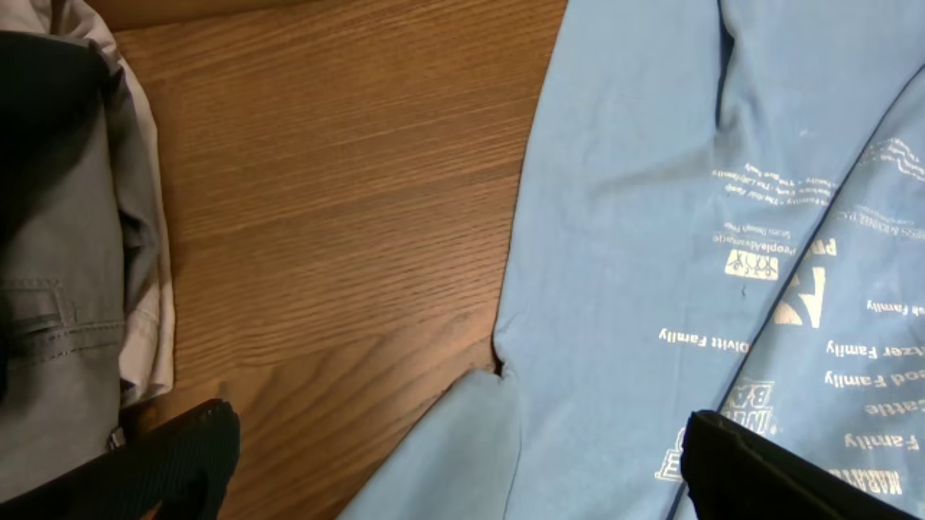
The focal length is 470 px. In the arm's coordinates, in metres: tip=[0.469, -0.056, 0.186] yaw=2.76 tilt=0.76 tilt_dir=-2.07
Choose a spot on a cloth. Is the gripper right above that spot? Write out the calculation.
Cloth: pixel (720, 217)
Where the gripper would land: (425, 414)
Error right in the picture ≈ 0.208 m
Error up in the picture ≈ 0.136 m
Picture right, in the arm's axes = (cos(yaw), sin(yaw)) = (cos(2.76), sin(2.76)) = (-0.928, 0.372)
Picture up, in the arm's axes = (-sin(yaw), cos(yaw)) = (-0.372, -0.928)
Move = error right × picture right + error up × picture up = 0.208 × (-0.928, 0.372) + 0.136 × (-0.372, -0.928) = (-0.244, -0.049) m
Target = tip + move = (0.469, -0.056) + (-0.244, -0.049) = (0.225, -0.105) m
Distance to move = √((-0.244)² + (-0.049)²) = 0.249 m
Lined up (within 0.02 m)? 0.249 ≥ 0.02, so no
